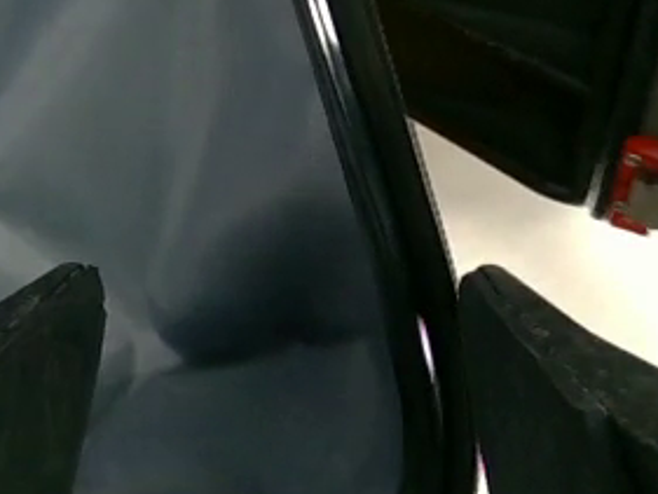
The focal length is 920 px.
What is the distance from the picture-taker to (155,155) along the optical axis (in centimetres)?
24.6

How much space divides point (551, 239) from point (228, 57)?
12.6 centimetres

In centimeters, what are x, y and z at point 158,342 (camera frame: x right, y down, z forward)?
(-4.6, 2.6, 24.9)

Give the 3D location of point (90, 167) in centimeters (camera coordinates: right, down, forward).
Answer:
(-6.5, -2.2, 24.9)

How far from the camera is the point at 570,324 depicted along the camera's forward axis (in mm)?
118

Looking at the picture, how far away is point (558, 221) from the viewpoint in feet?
0.97

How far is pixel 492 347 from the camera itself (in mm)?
132

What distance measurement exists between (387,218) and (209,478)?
9.2cm

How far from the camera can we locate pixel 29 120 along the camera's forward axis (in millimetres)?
249

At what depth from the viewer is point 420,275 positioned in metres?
0.15

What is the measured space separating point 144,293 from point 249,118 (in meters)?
0.06

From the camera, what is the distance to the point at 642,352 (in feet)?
1.00

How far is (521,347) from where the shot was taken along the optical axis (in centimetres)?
11.4

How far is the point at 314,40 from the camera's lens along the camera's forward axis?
14.2cm

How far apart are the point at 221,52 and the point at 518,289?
0.12 m

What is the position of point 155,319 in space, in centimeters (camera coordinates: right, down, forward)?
(-4.7, 1.9, 25.1)

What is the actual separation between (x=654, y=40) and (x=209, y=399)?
135mm

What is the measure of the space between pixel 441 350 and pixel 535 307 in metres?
0.03
